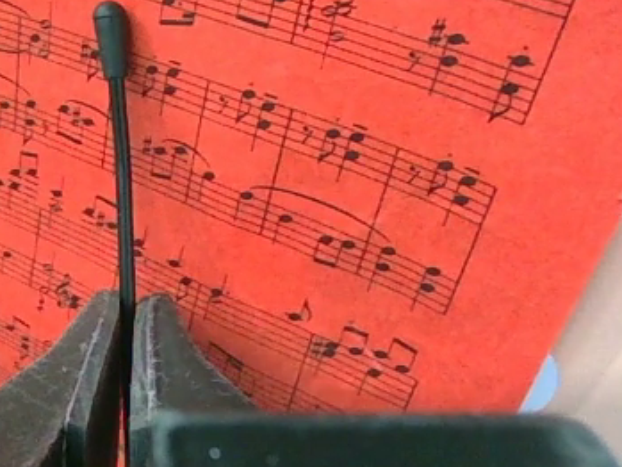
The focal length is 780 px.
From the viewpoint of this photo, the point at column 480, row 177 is 13.4 centimeters away.
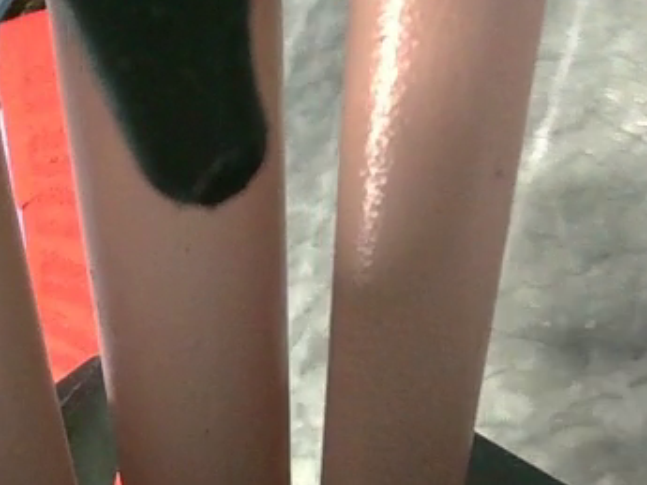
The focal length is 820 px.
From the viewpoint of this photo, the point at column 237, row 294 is 6.3 centimeters away.
